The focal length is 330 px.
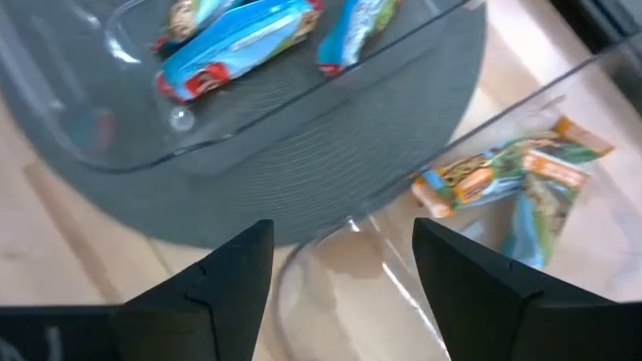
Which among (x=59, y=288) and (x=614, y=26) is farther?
(x=614, y=26)

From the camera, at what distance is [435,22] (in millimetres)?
261

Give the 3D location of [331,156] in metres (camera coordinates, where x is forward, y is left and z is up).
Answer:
(0.243, -0.007, 0.017)

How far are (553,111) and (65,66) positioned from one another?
368 mm

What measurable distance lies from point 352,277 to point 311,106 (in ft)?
0.412

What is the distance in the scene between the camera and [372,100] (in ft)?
0.820

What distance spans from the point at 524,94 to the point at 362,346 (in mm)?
226

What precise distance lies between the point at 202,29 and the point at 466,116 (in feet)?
0.656

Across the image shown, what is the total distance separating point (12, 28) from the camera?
0.787 feet

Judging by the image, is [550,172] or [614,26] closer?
[550,172]

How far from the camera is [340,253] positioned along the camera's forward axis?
0.775 ft

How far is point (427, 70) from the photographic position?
0.840 ft

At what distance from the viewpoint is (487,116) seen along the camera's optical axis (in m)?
0.256

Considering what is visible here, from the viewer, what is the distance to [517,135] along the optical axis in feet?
0.837

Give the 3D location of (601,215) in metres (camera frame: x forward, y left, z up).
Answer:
(0.252, -0.213, -0.026)

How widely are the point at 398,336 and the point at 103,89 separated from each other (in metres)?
0.272

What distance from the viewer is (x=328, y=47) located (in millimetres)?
228

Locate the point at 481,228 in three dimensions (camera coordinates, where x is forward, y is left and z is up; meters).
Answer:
(0.244, -0.117, -0.035)

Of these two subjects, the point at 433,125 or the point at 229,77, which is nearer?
the point at 229,77

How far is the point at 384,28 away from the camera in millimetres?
257

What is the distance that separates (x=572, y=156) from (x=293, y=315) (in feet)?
0.724
